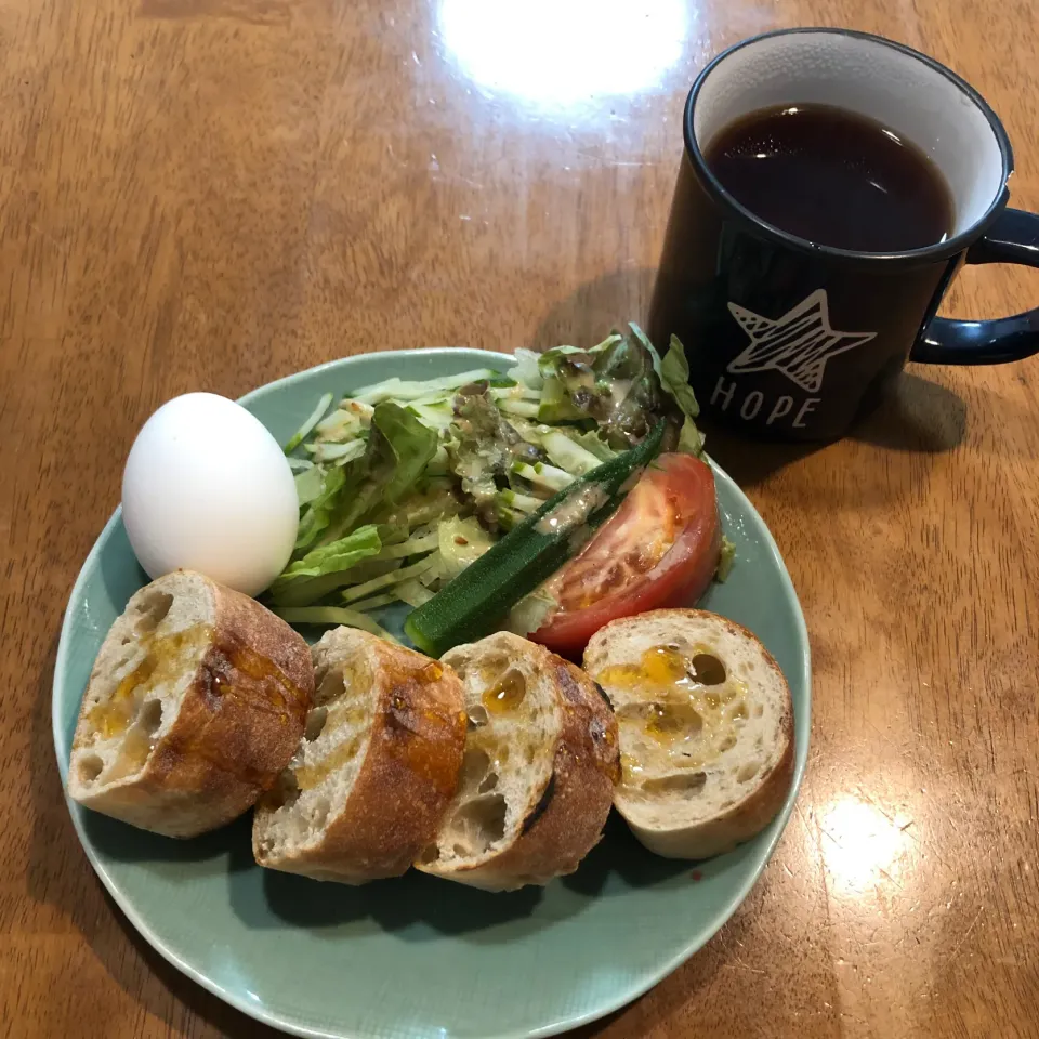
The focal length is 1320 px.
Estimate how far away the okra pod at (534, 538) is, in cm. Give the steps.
Endpoints: (410, 640), (667, 427)
Physical size ≈ 9.6 cm
Size in pixels = √((667 - 410)² + (640 - 427)²) = 334 px
Distance = focal length × physical size / size in pixels = 1320 × 9.6 / 334 = 37.9 cm
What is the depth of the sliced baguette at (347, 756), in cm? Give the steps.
Endpoints: (403, 646), (322, 880)
Physical size ≈ 6.1 cm
Size in pixels = √((403 - 322)² + (880 - 646)²) = 248 px
Distance = focal length × physical size / size in pixels = 1320 × 6.1 / 248 = 32.5 cm
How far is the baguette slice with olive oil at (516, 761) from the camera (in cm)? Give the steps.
Endpoints: (506, 631), (506, 892)
Physical size ≈ 6.5 cm
Size in pixels = 892 - 631 = 261 px
Distance = focal length × physical size / size in pixels = 1320 × 6.5 / 261 = 32.9 cm
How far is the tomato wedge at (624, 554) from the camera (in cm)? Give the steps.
Endpoints: (711, 469), (553, 652)
Physical size ≈ 6.9 cm
Size in pixels = √((711 - 553)² + (652 - 469)²) = 242 px
Distance = focal length × physical size / size in pixels = 1320 × 6.9 / 242 = 37.6 cm
